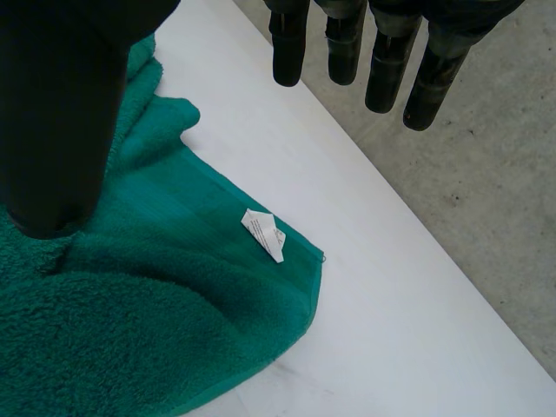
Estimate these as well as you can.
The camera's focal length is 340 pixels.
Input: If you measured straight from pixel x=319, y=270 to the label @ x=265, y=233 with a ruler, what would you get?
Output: 6.9 cm
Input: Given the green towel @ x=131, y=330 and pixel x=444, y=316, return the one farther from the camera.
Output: Pixel x=444, y=316 is further.
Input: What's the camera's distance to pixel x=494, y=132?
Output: Estimated at 56.9 cm.
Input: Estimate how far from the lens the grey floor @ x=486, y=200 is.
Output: Looks like 58.8 cm.
